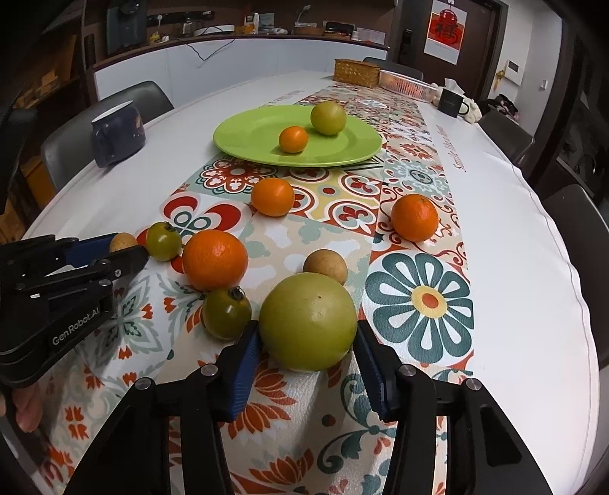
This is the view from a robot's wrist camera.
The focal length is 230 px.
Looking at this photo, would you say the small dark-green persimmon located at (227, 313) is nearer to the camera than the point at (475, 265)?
Yes

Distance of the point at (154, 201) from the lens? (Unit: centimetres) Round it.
~19 cm

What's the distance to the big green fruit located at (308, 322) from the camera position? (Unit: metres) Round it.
~0.09 m

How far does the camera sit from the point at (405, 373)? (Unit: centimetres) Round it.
~7 cm

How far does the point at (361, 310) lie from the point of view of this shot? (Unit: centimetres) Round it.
~14 cm

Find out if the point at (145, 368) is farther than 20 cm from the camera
No

